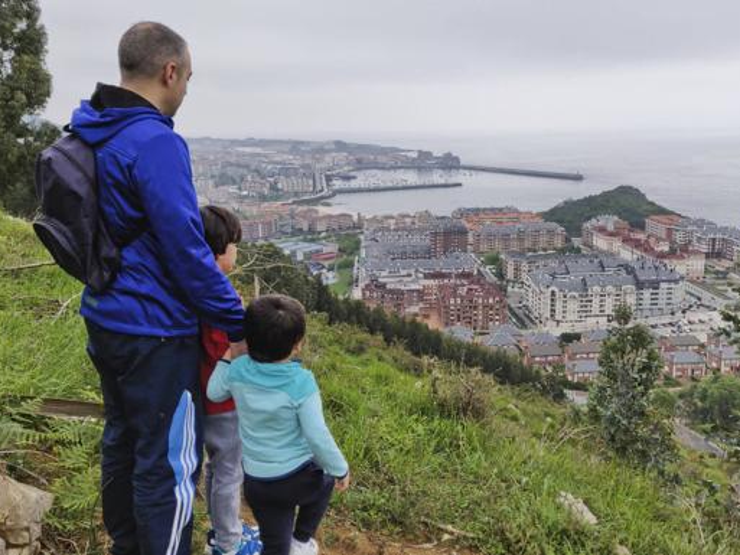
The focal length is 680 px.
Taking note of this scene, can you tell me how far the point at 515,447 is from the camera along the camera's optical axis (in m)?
2.77

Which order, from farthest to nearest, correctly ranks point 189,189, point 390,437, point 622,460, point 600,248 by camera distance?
1. point 600,248
2. point 622,460
3. point 390,437
4. point 189,189

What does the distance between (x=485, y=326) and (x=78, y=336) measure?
111ft

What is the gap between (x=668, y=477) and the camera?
3.78 meters

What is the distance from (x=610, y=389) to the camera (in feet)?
15.9

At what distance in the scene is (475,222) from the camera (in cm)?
5740

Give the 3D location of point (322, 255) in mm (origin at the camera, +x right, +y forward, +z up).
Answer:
(-3336, 47944, 1522)

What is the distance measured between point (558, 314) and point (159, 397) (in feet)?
128

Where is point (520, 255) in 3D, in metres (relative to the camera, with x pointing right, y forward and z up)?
(10.76, 48.37, 1.55)

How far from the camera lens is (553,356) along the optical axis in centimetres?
2673

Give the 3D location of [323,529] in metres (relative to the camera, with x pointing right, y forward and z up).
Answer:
(-0.15, 2.18, -0.81)

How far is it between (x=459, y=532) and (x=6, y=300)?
2.56 metres

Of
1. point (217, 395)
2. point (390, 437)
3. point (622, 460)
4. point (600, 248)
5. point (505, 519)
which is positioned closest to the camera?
point (217, 395)

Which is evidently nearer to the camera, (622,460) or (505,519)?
(505,519)

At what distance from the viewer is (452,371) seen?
3.21 meters

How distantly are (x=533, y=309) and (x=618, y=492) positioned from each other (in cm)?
3830

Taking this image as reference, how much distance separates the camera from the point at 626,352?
5119 millimetres

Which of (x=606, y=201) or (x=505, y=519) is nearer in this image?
(x=505, y=519)

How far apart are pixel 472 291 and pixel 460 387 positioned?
3405 cm

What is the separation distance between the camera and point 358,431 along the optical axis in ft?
8.98

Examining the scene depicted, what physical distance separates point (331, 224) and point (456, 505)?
2281 inches

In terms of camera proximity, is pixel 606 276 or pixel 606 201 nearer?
pixel 606 276

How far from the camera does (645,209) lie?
56750 mm
